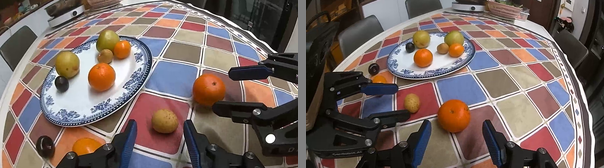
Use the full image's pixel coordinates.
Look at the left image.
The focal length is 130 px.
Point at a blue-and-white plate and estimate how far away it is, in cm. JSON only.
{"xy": [77, 118], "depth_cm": 13.3}
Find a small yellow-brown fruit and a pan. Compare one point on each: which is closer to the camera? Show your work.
Small yellow-brown fruit: at (164, 120), depth ≈ 12.3 cm
Pan: at (65, 9), depth ≈ 45.1 cm
Depths: 12.3 < 45.1
Closer to the camera: small yellow-brown fruit
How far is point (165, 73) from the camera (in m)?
0.197
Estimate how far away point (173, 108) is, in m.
0.156
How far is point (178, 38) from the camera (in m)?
0.274
